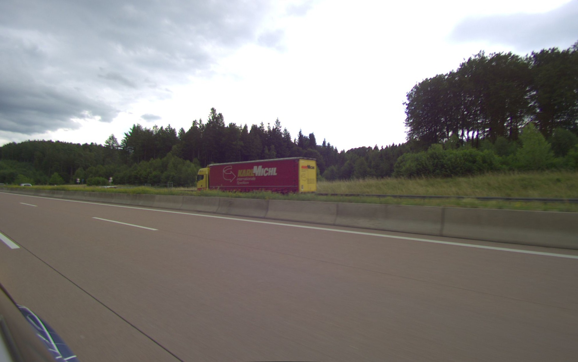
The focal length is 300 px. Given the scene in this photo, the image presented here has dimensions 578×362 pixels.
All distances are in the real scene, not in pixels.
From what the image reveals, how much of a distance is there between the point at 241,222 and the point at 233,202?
348 cm

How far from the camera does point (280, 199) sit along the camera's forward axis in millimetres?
12720

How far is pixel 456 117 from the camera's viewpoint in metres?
79.0

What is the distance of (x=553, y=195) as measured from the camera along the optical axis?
76.4 ft

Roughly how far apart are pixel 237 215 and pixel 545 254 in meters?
11.0

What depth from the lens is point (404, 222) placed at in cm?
921

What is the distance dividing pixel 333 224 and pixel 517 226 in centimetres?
511

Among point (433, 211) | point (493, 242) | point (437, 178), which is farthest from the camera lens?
point (437, 178)

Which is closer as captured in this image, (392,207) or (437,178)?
(392,207)

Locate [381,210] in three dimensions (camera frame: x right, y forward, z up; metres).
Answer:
(3.17, 9.81, -0.96)

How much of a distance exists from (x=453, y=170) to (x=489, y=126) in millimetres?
51807

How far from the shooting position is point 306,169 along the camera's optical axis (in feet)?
85.6

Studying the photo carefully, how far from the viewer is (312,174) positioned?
25641mm

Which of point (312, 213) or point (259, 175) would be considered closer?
point (312, 213)

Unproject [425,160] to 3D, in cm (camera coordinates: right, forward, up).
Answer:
(1649, 3512, 222)

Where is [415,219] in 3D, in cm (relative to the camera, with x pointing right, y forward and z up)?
(396, 907, -116)

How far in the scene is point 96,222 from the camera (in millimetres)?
11997

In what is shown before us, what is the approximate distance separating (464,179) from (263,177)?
66.5 feet

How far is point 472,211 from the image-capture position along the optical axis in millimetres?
8129

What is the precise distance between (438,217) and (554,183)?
81.5 ft

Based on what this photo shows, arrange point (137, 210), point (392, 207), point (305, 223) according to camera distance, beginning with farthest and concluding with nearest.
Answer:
point (137, 210), point (305, 223), point (392, 207)

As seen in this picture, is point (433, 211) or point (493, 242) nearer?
point (493, 242)

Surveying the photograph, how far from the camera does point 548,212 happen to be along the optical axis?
715 centimetres
